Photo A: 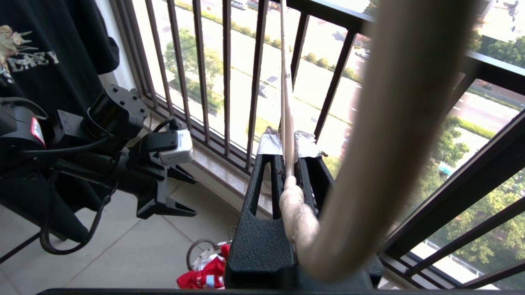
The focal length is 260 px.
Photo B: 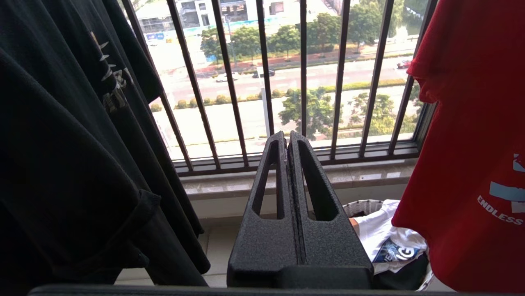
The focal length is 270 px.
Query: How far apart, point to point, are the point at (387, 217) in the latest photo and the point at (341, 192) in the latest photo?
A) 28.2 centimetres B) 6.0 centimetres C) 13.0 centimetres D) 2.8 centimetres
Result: A)
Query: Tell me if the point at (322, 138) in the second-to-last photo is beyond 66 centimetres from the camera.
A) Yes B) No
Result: A)
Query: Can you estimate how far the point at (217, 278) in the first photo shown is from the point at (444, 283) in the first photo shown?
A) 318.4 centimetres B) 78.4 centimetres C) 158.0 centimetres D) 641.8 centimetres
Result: B)
